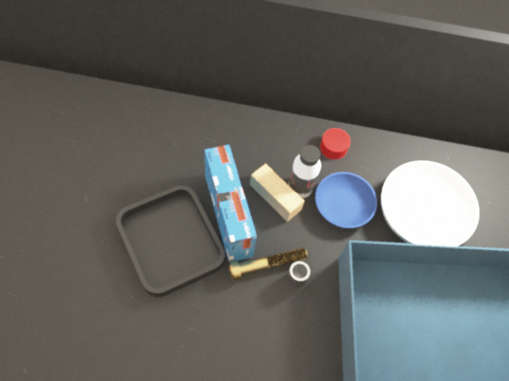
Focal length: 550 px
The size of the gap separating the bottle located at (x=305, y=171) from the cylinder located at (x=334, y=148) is 5.6 centimetres.
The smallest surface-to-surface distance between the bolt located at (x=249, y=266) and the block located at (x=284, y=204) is 5.4 centimetres.
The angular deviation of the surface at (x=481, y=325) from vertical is 90°.
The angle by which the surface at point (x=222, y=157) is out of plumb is 90°.
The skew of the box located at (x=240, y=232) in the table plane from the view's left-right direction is 74°.
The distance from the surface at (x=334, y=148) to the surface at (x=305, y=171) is 11.8 centimetres.
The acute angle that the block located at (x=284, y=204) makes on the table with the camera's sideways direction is 47°.
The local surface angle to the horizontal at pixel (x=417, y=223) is 0°.
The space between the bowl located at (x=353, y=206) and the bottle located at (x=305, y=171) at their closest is 0.6 centimetres.
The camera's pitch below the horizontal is 63°.
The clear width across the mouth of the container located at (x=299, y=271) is 2.4 centimetres.
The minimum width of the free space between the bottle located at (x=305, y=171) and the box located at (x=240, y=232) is 9.1 centimetres.
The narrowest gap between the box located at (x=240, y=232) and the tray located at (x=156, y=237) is 0.4 centimetres.
